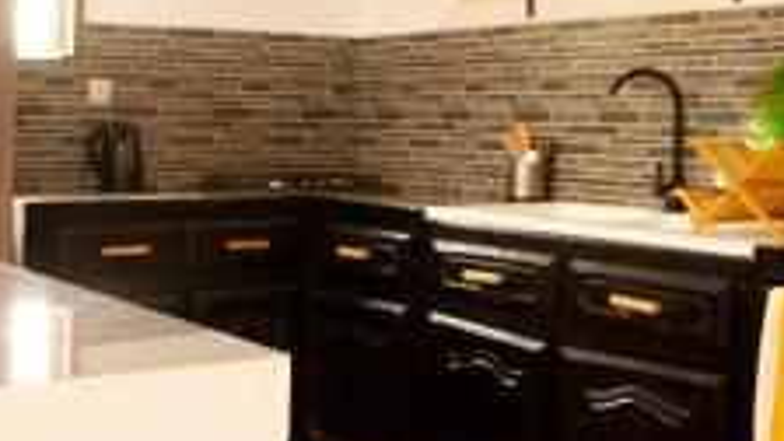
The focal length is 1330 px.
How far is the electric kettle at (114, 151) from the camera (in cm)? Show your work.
Edges: (115, 118), (115, 193)
Physical span ~ 25.3 cm
Apparent span = 193 - 118 = 75 px
Depth = focal length * physical span / apparent span = 1330 * 25.3 / 75 = 448.7 cm
